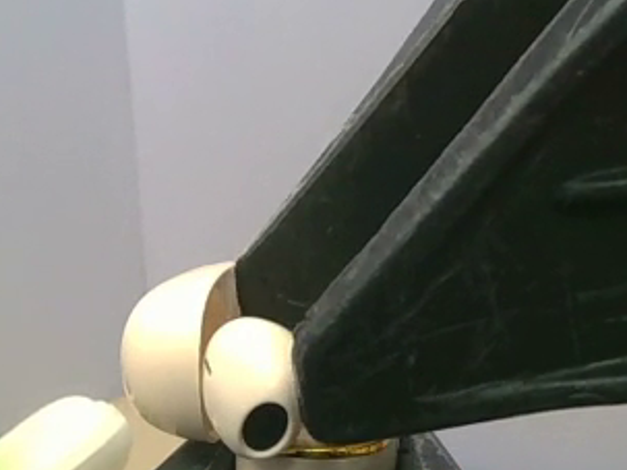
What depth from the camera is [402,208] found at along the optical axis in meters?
0.088

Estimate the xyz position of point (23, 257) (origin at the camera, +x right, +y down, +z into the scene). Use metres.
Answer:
(-0.282, 0.024, 0.807)

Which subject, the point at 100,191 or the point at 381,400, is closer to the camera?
the point at 381,400

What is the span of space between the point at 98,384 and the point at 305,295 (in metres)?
0.835

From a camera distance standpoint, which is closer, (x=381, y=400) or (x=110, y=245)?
(x=381, y=400)

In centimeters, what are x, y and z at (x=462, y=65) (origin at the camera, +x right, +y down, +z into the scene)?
(2.3, -2.6, 12.6)

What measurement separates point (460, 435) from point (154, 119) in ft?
1.542

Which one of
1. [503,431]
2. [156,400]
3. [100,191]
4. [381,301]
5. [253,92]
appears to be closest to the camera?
[381,301]

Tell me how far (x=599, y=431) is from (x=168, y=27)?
59.0 centimetres

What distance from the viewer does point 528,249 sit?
8.6cm

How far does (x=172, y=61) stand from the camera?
34.40 inches

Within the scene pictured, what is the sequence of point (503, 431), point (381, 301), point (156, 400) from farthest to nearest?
point (503, 431) → point (156, 400) → point (381, 301)

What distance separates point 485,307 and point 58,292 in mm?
817

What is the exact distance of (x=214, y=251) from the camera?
900mm

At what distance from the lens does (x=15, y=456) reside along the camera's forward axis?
0.513m

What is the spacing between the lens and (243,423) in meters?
0.097

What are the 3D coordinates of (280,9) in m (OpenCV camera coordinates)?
(-0.031, -0.214, 0.795)

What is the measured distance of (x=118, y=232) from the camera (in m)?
0.919

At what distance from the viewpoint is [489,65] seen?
12.7 cm

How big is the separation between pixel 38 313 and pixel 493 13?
2.539ft

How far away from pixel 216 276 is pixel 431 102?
0.043 m

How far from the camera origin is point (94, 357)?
2.953 ft
